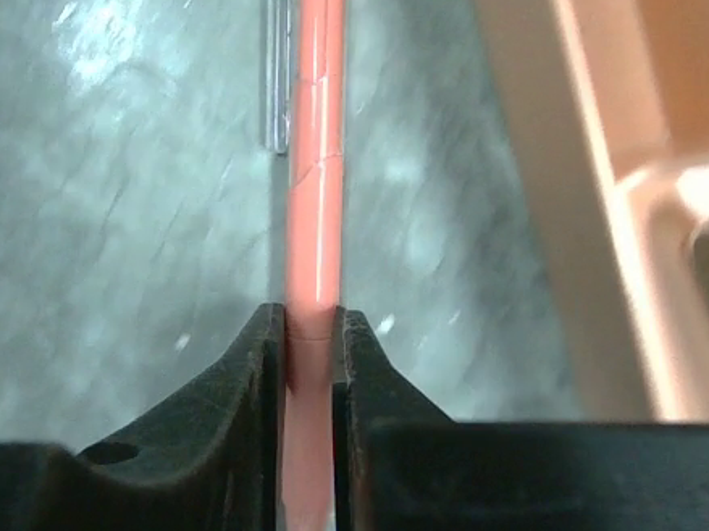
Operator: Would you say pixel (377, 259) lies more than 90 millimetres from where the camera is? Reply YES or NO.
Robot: YES
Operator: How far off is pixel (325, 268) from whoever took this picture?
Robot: around 141 millimetres
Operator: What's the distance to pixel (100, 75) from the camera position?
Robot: around 144 millimetres
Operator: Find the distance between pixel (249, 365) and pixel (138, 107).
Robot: around 69 millimetres
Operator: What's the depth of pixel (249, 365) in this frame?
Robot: around 105 millimetres
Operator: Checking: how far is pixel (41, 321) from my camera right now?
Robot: around 149 millimetres
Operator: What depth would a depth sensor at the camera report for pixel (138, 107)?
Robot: around 145 millimetres
